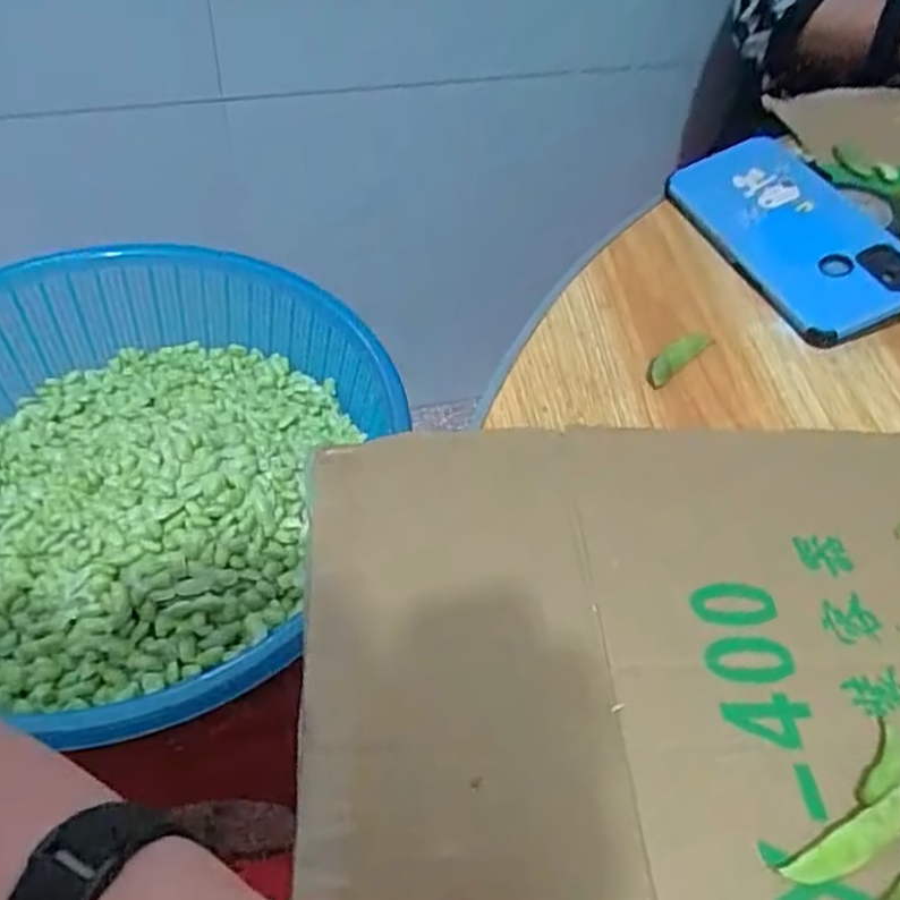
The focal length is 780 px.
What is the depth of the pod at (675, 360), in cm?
41.3
